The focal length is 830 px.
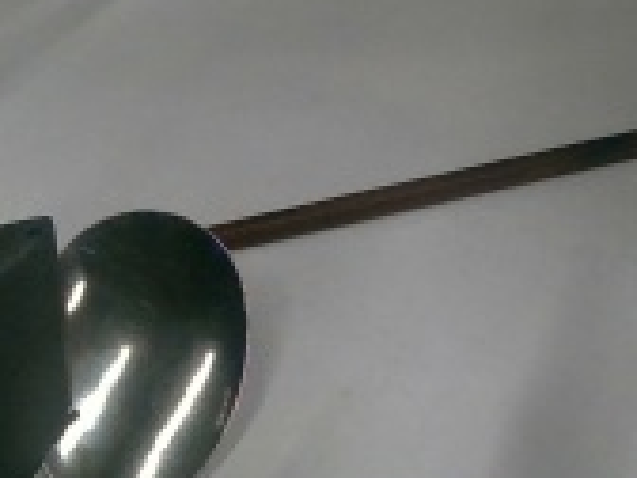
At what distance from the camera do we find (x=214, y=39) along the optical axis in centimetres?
21.0

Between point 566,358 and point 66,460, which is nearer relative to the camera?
point 66,460

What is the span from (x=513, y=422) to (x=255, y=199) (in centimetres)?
7.1

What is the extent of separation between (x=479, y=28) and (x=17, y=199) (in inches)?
4.99

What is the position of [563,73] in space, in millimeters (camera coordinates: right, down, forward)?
(65, -44, 213)

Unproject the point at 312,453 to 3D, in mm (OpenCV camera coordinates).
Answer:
(-1, 37, 146)

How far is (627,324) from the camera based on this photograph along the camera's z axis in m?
0.166

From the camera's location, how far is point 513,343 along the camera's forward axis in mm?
162

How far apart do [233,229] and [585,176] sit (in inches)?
3.31

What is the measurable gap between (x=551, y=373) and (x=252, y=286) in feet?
0.200

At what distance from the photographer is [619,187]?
19.0 cm

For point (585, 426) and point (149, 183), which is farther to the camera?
point (149, 183)

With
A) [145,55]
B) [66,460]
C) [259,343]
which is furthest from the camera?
[145,55]

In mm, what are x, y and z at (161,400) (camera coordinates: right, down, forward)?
(-25, 26, 138)

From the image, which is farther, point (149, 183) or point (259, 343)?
point (149, 183)

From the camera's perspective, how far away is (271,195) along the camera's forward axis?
0.180 meters

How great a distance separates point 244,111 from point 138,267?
64 millimetres

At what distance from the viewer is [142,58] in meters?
0.203

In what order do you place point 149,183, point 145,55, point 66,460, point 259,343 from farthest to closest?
point 145,55 → point 149,183 → point 259,343 → point 66,460

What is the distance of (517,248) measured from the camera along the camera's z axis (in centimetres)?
17.6

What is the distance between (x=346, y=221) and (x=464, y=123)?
1.76 inches

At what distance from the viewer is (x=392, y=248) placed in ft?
0.570

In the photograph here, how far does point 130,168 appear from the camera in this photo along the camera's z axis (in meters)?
0.182
